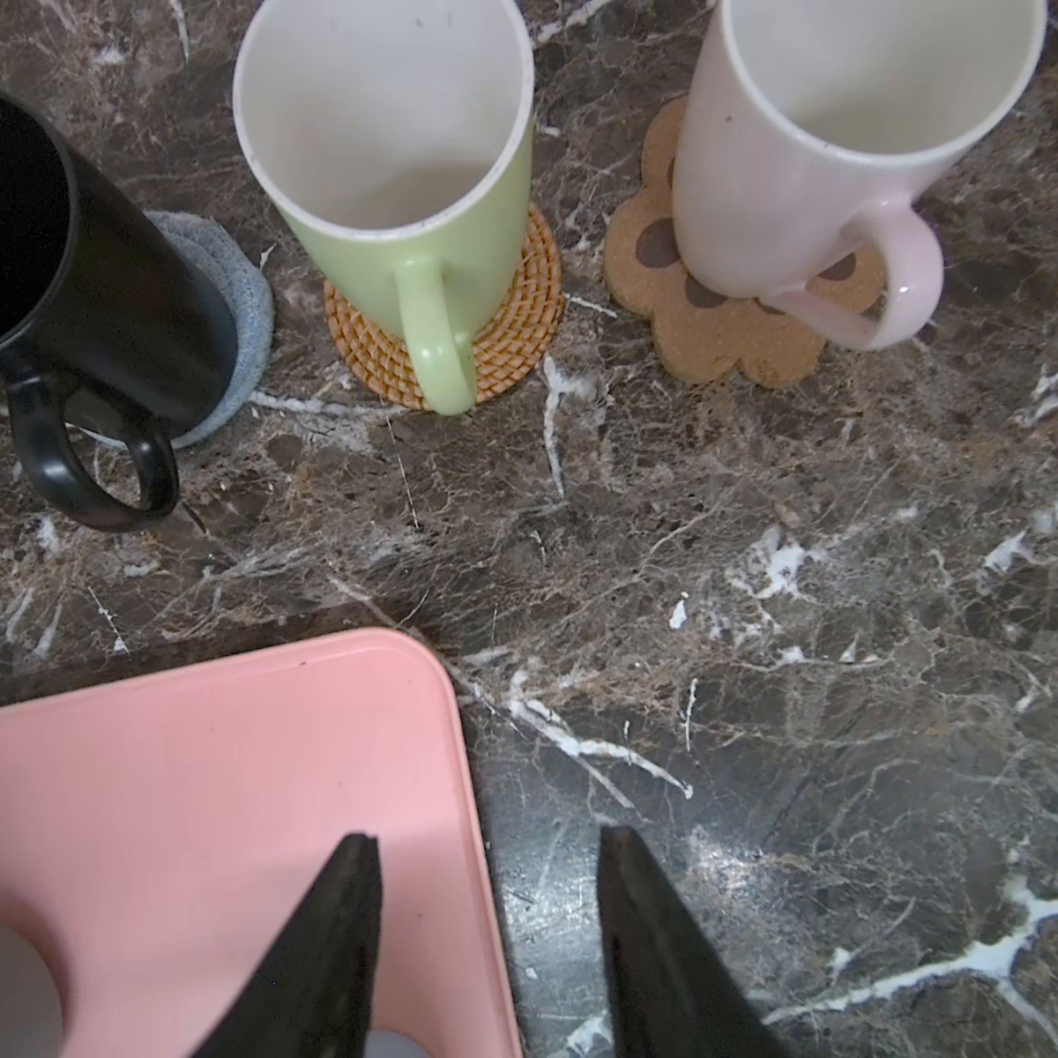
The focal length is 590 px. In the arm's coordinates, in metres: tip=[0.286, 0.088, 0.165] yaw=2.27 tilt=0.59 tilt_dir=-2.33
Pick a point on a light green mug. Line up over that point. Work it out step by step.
Light green mug: at (382, 93)
Spot straight below the gripper: (519, 702)
Offset right in the image: about -0.044 m
Offset up in the image: about 0.198 m
Image right, in the arm's axes = (cos(yaw), sin(yaw)) = (cos(2.27), sin(2.27)) = (-0.644, 0.765)
Image up, in the arm's axes = (-sin(yaw), cos(yaw)) = (-0.765, -0.644)
Move = offset right * image right + offset up * image up = -0.044 * (-0.644, 0.765) + 0.198 * (-0.765, -0.644) = (-0.123, -0.161) m
New position = tip + move = (0.286, 0.088) + (-0.123, -0.161) = (0.163, -0.073) m
Length of the move = sqrt((-0.123)^2 + (-0.161)^2) = 0.203 m
Already lined up (within 0.02 m)? 0.203 >= 0.02, so no
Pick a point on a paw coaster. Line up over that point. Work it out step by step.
Paw coaster: at (711, 332)
Spot straight below the gripper: (519, 702)
Offset right in the image: about 0.082 m
Offset up in the image: about 0.147 m
Image right, in the arm's axes = (cos(yaw), sin(yaw)) = (cos(2.27), sin(2.27)) = (-0.644, 0.765)
Image up, in the arm's axes = (-sin(yaw), cos(yaw)) = (-0.765, -0.644)
Move = offset right * image right + offset up * image up = 0.082 * (-0.644, 0.765) + 0.147 * (-0.765, -0.644) = (-0.165, -0.032) m
New position = tip + move = (0.286, 0.088) + (-0.165, -0.032) = (0.121, 0.056) m
Length of the move = sqrt((-0.165)^2 + (-0.032)^2) = 0.168 m
Already lined up (within 0.02 m)? 0.168 >= 0.02, so no
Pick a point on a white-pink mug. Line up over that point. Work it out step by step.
White-pink mug: at (770, 170)
Spot straight below the gripper: (519, 702)
Offset right in the image: about 0.072 m
Offset up in the image: about 0.151 m
Image right, in the arm's axes = (cos(yaw), sin(yaw)) = (cos(2.27), sin(2.27)) = (-0.644, 0.765)
Image up, in the arm's axes = (-sin(yaw), cos(yaw)) = (-0.765, -0.644)
Move = offset right * image right + offset up * image up = 0.072 * (-0.644, 0.765) + 0.151 * (-0.765, -0.644) = (-0.162, -0.042) m
New position = tip + move = (0.286, 0.088) + (-0.162, -0.042) = (0.124, 0.046) m
Length of the move = sqrt((-0.162)^2 + (-0.042)^2) = 0.167 m
Already lined up (within 0.02 m)? 0.167 >= 0.02, so no
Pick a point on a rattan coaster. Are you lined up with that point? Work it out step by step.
Rattan coaster: at (517, 336)
Spot straight below the gripper: (519, 702)
Offset right in the image: about -0.001 m
Offset up in the image: about 0.147 m
Image right, in the arm's axes = (cos(yaw), sin(yaw)) = (cos(2.27), sin(2.27)) = (-0.644, 0.765)
Image up, in the arm's axes = (-sin(yaw), cos(yaw)) = (-0.765, -0.644)
Move = offset right * image right + offset up * image up = -0.001 * (-0.644, 0.765) + 0.147 * (-0.765, -0.644) = (-0.112, -0.095) m
New position = tip + move = (0.286, 0.088) + (-0.112, -0.095) = (0.174, -0.007) m
Length of the move = sqrt((-0.112)^2 + (-0.095)^2) = 0.147 m
Lined up (within 0.02 m)? 0.147 >= 0.02, so no
